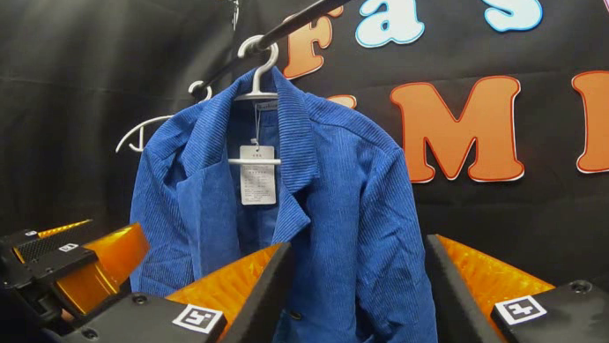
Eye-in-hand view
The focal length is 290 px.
> Point (x=410, y=27) from point (x=551, y=210), distance? In mm, please. Format: JSON
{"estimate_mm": 752}
> Point (x=328, y=130) from point (x=238, y=241), distance? In mm, please. Format: JSON
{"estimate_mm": 222}
> Point (x=545, y=46) from point (x=398, y=272), distance? In mm, please. Format: JSON
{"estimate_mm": 757}
